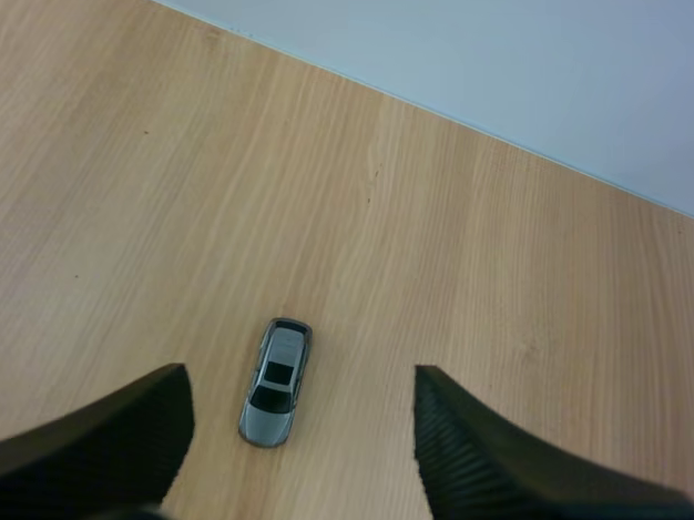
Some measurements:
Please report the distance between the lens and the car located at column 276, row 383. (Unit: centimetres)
21.9cm.
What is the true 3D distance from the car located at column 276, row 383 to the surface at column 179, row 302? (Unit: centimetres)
7.3cm.
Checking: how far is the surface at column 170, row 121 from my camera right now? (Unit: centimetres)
27.7cm.
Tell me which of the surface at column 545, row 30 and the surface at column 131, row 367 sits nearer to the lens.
The surface at column 131, row 367.
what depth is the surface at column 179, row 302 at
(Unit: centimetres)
24.0cm.
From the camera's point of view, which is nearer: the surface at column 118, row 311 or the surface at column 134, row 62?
The surface at column 118, row 311.
